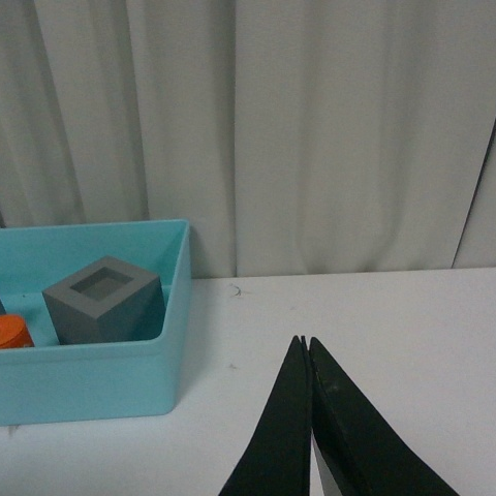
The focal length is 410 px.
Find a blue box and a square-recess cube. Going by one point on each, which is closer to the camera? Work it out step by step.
Blue box: pixel (50, 381), depth ≈ 36.2 cm
Square-recess cube: pixel (109, 302), depth ≈ 42.2 cm
Comparison: 36.2 < 42.2
Closer to the camera: blue box
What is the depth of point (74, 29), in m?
0.417
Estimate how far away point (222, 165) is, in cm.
51.3
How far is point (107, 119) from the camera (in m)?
0.471
